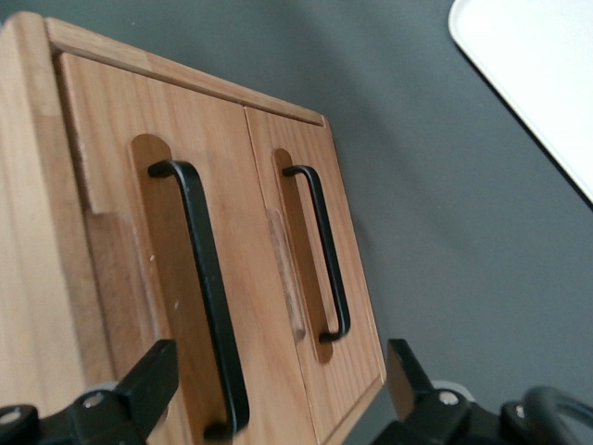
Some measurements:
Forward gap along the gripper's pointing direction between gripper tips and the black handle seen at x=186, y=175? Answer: Around 0.056m to go.
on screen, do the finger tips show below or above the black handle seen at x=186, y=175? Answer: The finger tips appear below the black handle seen at x=186, y=175 in the frame.
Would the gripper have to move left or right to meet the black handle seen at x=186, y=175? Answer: Should be left.
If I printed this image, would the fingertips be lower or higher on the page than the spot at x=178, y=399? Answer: The fingertips are higher in the image.
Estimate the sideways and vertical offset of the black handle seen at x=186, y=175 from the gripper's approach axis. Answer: It's 0.055m left and 0.073m up in the gripper's frame.
